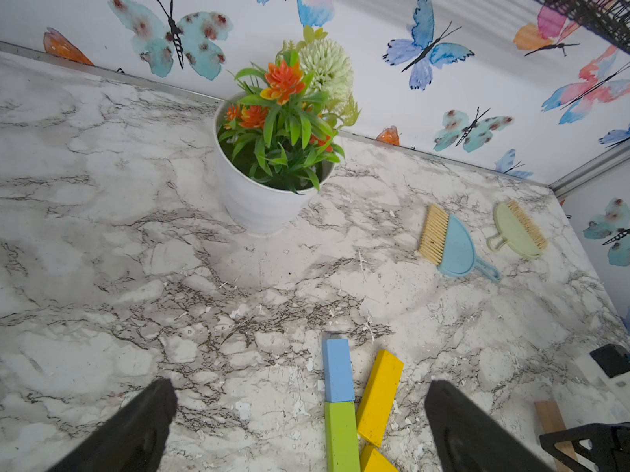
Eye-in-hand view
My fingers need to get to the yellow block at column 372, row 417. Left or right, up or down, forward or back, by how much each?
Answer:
8.0cm right, 20.1cm down and 11.3cm forward in the hand's frame.
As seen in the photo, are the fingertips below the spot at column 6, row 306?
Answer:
Yes.
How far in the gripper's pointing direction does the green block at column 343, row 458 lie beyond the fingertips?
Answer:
8.0cm from the fingertips.
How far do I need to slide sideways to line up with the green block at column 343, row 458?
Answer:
Approximately 4.4cm right.
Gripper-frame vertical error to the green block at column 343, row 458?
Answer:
It's 21.0cm down.
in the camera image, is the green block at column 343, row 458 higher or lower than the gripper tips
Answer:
In the camera image, the green block at column 343, row 458 appears lower than the gripper tips.
